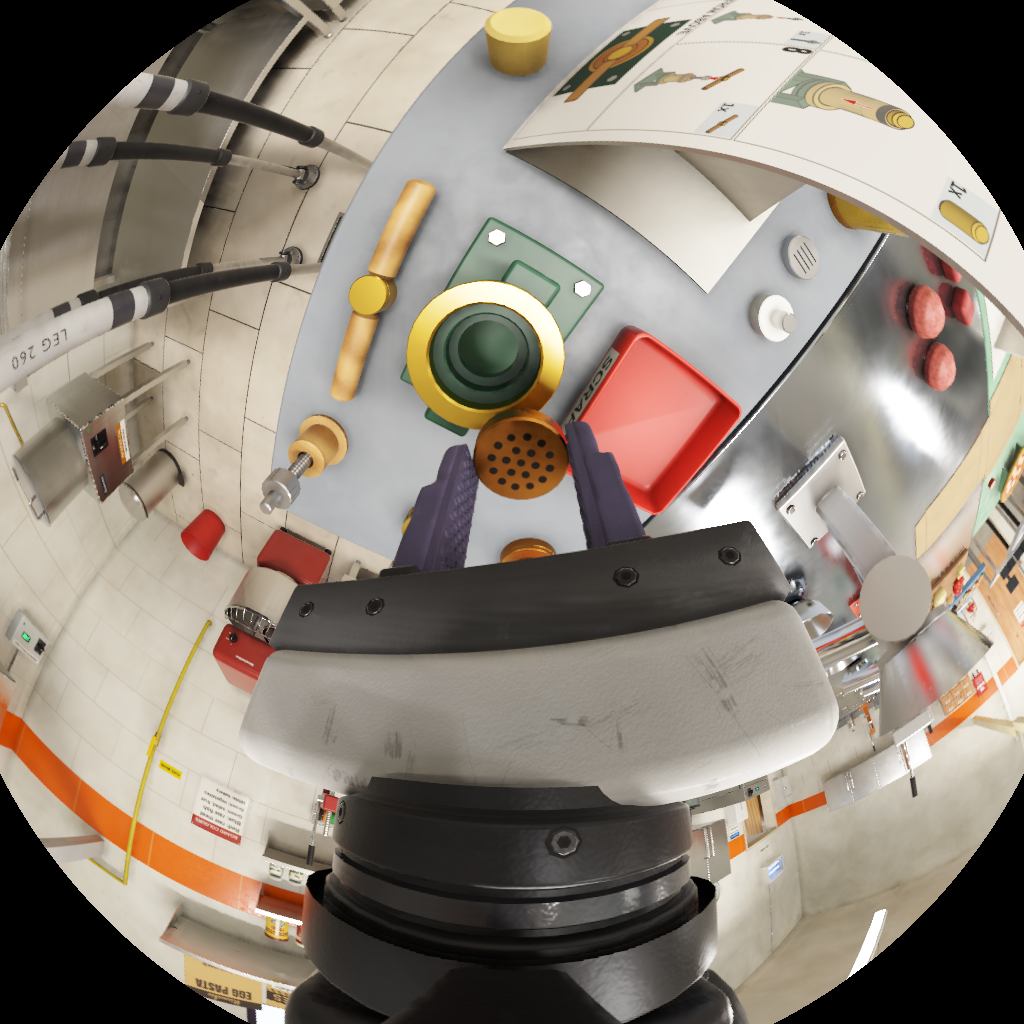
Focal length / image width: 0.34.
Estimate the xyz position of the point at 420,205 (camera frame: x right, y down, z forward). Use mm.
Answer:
(-63, -210, 166)

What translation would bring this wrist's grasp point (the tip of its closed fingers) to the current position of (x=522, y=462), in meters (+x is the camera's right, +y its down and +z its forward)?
(0.001, 0.005, -0.003)

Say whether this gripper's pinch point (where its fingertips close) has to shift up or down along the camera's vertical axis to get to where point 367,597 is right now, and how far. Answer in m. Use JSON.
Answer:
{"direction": "down", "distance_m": 0.045}

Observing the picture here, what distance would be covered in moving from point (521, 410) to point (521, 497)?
0.04 meters

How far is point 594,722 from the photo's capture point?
40 mm

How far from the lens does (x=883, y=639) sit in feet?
0.55

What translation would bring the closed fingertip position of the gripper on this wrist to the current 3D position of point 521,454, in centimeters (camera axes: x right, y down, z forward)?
(0.1, 0.2, -0.5)

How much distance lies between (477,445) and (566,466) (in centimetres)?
3.9

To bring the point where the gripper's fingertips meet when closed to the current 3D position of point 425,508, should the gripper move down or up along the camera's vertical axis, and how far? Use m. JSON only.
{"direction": "down", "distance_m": 0.025}

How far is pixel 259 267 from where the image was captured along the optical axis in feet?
1.41

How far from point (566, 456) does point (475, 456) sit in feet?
0.13

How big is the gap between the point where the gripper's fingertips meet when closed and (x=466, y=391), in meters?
0.06

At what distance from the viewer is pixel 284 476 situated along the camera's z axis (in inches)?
9.12

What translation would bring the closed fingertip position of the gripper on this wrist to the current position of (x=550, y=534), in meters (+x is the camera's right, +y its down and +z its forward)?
(0.039, 0.051, 0.229)

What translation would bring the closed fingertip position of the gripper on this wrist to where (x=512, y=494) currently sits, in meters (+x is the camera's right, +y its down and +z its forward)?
(-0.003, 0.018, 0.009)

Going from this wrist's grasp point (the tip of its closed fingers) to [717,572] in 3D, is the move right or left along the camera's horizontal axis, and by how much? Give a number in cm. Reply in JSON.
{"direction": "right", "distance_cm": 3.3}

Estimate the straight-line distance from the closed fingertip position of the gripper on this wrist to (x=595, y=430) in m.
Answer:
0.17

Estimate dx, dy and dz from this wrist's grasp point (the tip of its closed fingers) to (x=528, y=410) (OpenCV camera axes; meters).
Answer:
(0.004, -0.017, -0.009)

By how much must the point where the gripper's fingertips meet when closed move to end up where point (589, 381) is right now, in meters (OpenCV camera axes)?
(0.059, -0.079, 0.112)

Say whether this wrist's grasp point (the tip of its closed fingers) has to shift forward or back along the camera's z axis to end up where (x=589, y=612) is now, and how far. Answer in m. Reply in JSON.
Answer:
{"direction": "back", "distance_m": 0.095}
